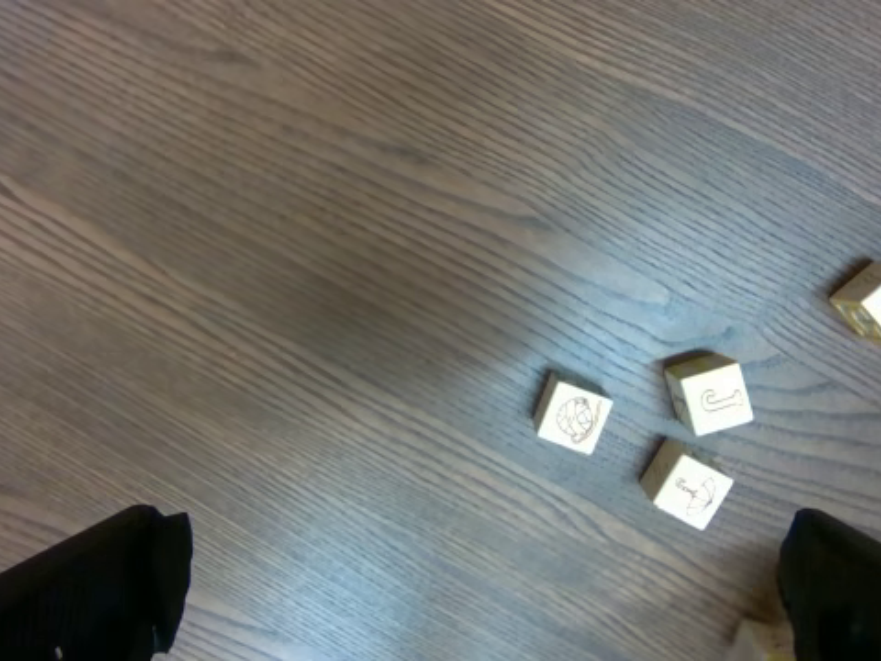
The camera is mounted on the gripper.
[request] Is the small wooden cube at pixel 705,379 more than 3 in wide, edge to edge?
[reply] No
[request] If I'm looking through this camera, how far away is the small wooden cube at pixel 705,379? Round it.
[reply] 0.29 m
